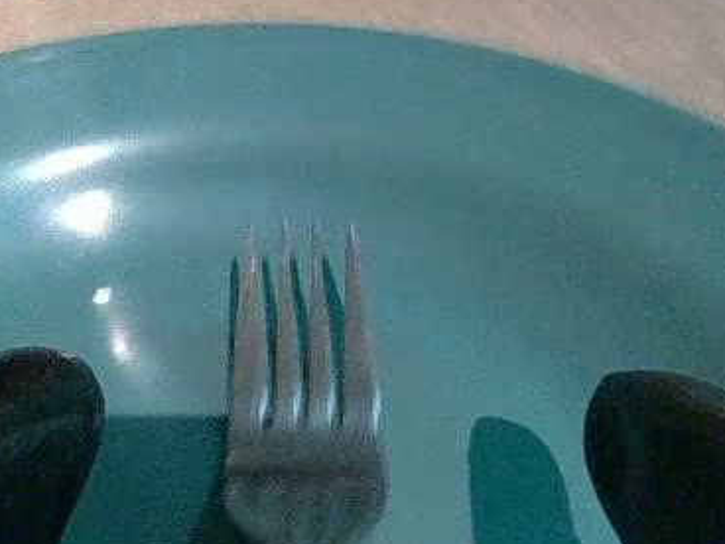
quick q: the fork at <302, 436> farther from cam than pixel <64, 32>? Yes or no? no
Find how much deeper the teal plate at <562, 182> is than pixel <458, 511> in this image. approximately 1.2 in
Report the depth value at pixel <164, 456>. approximately 4.7 in
